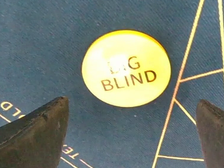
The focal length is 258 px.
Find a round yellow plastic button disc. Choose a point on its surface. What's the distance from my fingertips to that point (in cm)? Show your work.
Where the fingertips would meet: pixel (130, 103), depth ≈ 14.9 cm
Round yellow plastic button disc: pixel (126, 68), depth ≈ 14.6 cm
Forward = object depth − fingertip depth = 14.6 − 14.9 = -0.3 cm
Right of the fingertips ≈ -0.2 cm
Down from the fingertips ≈ -2.0 cm
Total distance = √(forward² + right² + down²) = √((-0.3)² + (-0.2)² + (-2.0)²) = 2.0 cm
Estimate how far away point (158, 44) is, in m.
0.14
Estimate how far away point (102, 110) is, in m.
0.17
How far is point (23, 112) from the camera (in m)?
0.17
